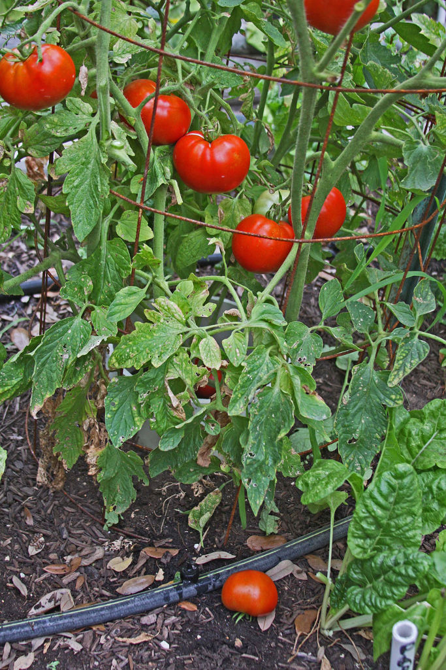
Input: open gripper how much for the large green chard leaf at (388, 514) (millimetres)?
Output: Approx. 61 mm
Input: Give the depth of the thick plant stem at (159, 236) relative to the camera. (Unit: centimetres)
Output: Approx. 94 cm
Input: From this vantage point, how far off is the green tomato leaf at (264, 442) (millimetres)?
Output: Approx. 832 mm
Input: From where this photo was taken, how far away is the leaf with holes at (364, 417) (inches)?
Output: Approx. 35 in
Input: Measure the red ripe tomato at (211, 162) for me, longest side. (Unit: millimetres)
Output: Approx. 72 mm
